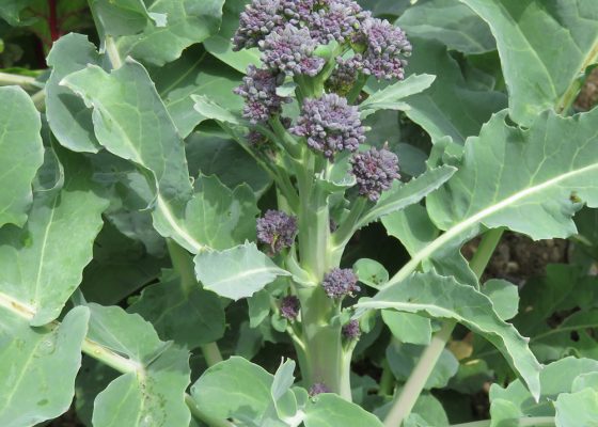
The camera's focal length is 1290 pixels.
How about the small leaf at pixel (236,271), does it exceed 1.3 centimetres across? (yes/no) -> yes
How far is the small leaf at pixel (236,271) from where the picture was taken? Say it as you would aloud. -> seventy-three centimetres
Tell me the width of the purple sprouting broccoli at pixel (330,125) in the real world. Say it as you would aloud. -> four centimetres
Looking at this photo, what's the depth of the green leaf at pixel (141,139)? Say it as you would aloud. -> seventy-eight centimetres
